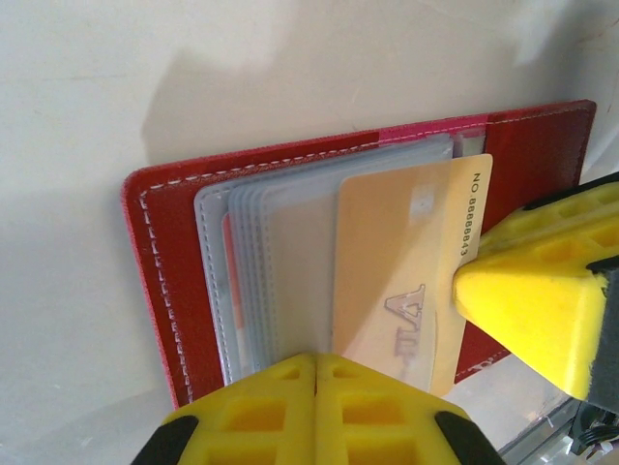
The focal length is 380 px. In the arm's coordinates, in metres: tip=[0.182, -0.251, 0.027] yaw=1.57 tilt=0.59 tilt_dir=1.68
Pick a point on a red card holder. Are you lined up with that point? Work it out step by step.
Red card holder: at (536, 144)
Where the gripper would land: (291, 347)
Error right in the image ~ 0.089 m
Error up in the image ~ 0.046 m
Image right, in the arm's axes = (cos(yaw), sin(yaw)) = (cos(1.57), sin(1.57)) = (0.001, 1.000)
Image up, in the arm's axes = (-sin(yaw), cos(yaw)) = (-1.000, 0.001)
Move = error right * image right + error up * image up = 0.089 * (0.001, 1.000) + 0.046 * (-1.000, 0.001) = (-0.046, 0.089) m
Goal = tip + move = (0.182, -0.251) + (-0.046, 0.089) = (0.136, -0.162) m
Length of the move = sqrt((-0.046)**2 + 0.089**2) = 0.100 m
Lined up (within 0.02 m)? 0.100 >= 0.02, so no
